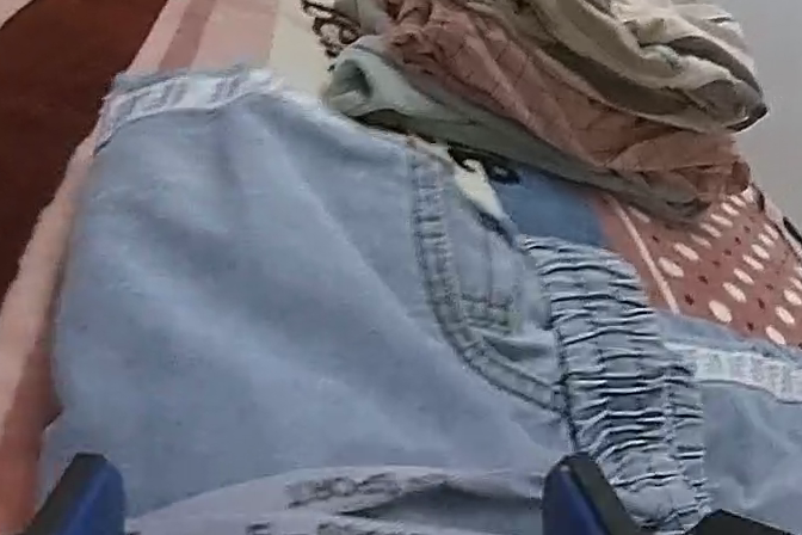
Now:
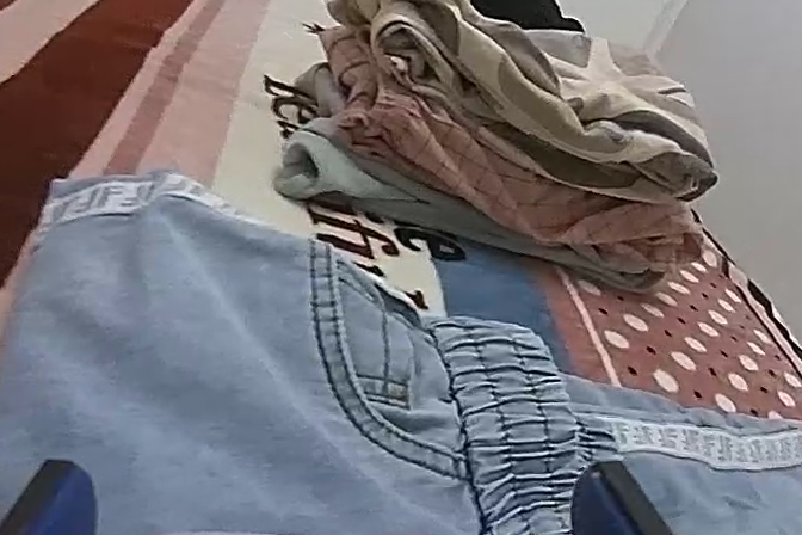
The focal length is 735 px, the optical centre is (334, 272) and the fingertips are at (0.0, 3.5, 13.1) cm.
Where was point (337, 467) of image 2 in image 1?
[458, 397]
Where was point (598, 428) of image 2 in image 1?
[671, 355]
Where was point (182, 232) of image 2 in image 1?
[272, 132]
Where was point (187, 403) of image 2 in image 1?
[298, 322]
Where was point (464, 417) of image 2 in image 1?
[563, 347]
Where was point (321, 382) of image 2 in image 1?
[424, 304]
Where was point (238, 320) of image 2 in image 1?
[341, 232]
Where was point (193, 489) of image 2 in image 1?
[318, 418]
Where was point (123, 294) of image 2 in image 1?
[216, 198]
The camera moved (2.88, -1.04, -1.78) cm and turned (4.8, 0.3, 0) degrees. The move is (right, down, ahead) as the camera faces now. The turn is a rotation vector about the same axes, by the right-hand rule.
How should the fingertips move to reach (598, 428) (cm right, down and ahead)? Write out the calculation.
In image 1: (671, 355)
Lens distortion: too large to triangulate
Depth by eye: about 32.6 cm
Right of the camera: about 12.5 cm
Down from the camera: about 7.3 cm
Offset = (right, down, depth) - fingertips = (12.5, 7.3, 32.6) - (0.0, 3.5, 13.1) = (12.5, 3.8, 19.5) cm
If I closed now, would that point be between the fingertips? no
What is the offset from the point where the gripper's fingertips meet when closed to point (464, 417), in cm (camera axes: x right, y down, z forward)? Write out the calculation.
In image 1: (563, 347)
Lens distortion: small
With the camera's turn undone = (563, 347) rotated by (-4.8, -0.3, 0) degrees = (562, 410)
Parallax in x = 562 - 464 = 98 px
Pixels from centre = 562 - 334 = 228 px
Depth = (focal length * move right - pixels from centre * move ahead) / parallax = (735 * 2.88 - 228 * (-1.78)) / 98 = (2116.8 - (-405.84)) / 98 = 2522.64 / 98 = 25.7 cm
Right of the camera: about 4.7 cm
Down from the camera: about 5.2 cm
Offset = (right, down, depth) - fingertips = (4.7, 5.2, 25.7) - (0.0, 3.5, 13.1) = (4.7, 1.7, 12.6) cm
If I closed now, would that point be between the fingertips? no
